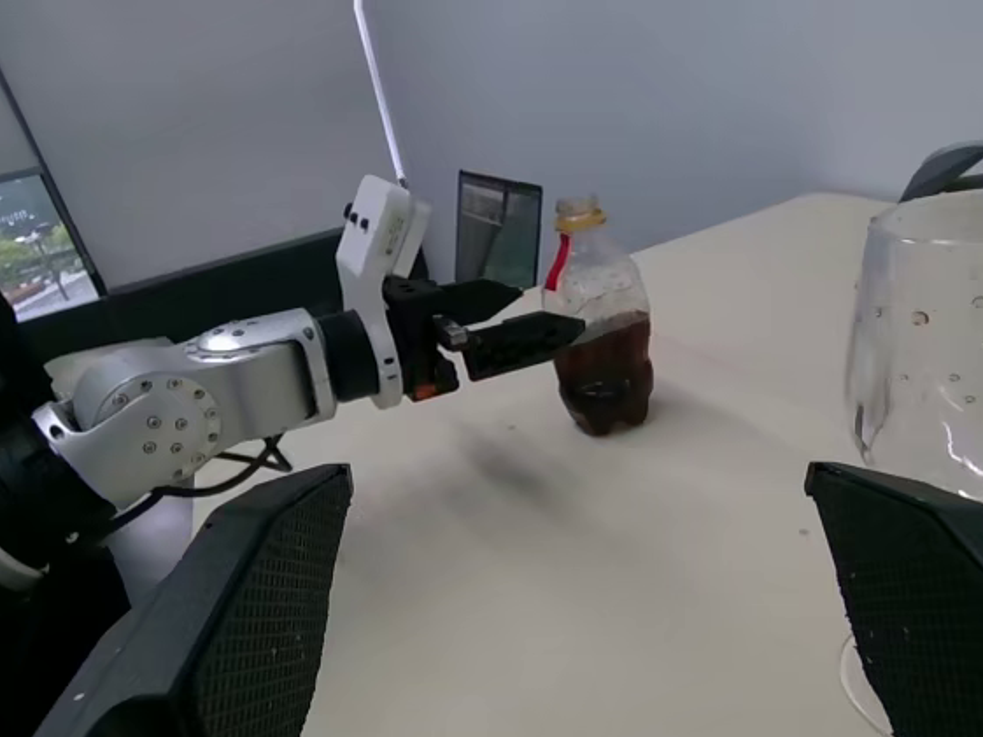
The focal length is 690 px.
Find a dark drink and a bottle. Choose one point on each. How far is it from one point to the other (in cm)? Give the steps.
Dark drink: pixel (607, 377), depth ~ 44.1 cm
Bottle: pixel (594, 284), depth ~ 41.9 cm
Difference across the image ~ 5.6 cm
Depth difference = 44.1 - 41.9 = 2.2 cm
Total distance = sqrt(difference across the image**2 + depth difference**2) = sqrt(5.6**2 + 2.2**2) = 6.0 cm
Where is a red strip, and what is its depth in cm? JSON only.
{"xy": [566, 244], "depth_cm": 41.9}
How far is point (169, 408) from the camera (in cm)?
30.3
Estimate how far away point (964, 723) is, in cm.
6.8
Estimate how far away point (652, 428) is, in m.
0.46
